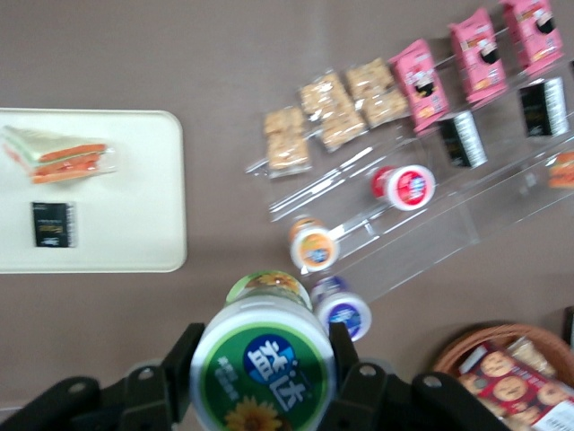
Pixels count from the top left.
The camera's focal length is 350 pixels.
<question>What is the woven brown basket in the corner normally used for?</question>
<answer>Holding or carrying items</answer>
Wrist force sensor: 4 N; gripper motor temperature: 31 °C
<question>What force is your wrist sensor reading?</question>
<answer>The wrist force sensor is reading 4 N.</answer>
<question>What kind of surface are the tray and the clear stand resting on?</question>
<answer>They are resting on a plain grey-brown surface.</answer>
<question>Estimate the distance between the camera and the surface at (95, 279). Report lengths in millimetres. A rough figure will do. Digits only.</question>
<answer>590</answer>
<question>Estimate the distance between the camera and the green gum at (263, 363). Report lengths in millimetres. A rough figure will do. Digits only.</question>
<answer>123</answer>
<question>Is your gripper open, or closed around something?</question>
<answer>Your gripper is closed around a white tub with a green lid label.</answer>
